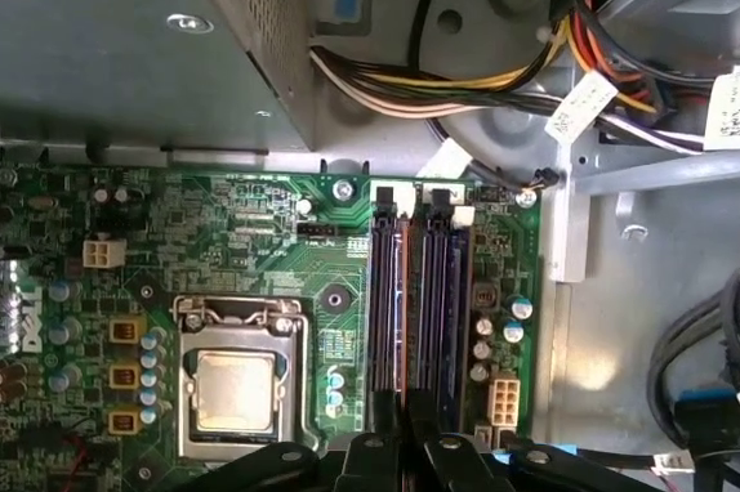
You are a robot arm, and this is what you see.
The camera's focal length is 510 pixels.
<question>What's the minimum gripper opening that fits around the square processor socket seen at 233,381?</question>
<answer>1.2 in</answer>
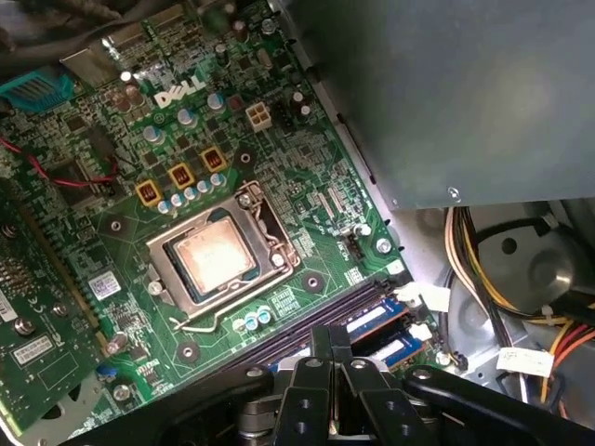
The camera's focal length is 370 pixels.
<question>What's the minimum gripper opening that fits around the processor socket seen at 232,251?</question>
<answer>1.9 in</answer>
